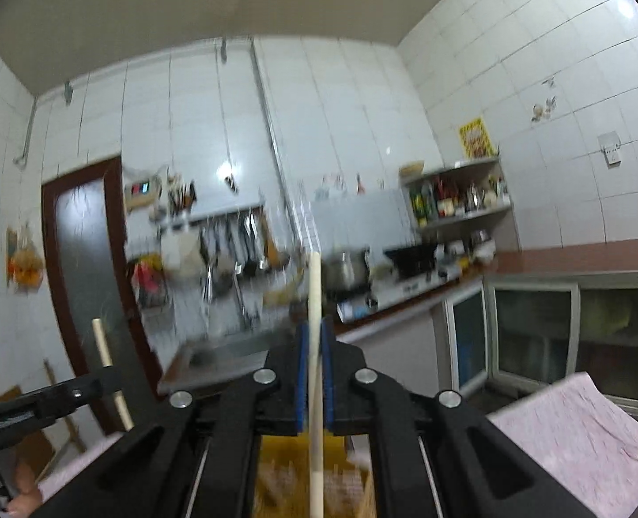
**Give me the depth of the spot at pixel (242,173). (in m) Return JSON.**
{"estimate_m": 1.42}

**Range to the spot at pixel (458,76)? (in m) Return JSON.**
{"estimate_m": 1.47}

**If I'm looking through this camera, how far away is the dark door near (87,272)? (in m) Return JSON.**
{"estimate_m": 1.12}

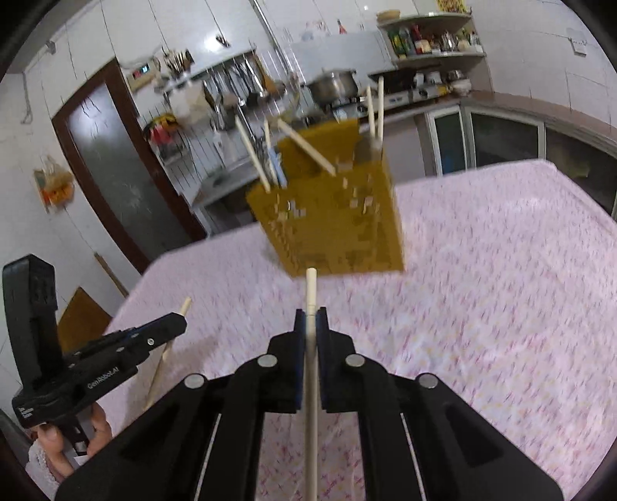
**Give me the depth of the pink-flecked cloth near (501,270). (in m) Return JSON.**
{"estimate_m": 0.19}

**Range to the yellow perforated utensil holder near (332,220)? (in m) Return JSON.**
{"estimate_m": 0.24}

**If I'm looking through this camera, how far away is the dark door near (116,166)? (in m) Return JSON.**
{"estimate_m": 1.07}

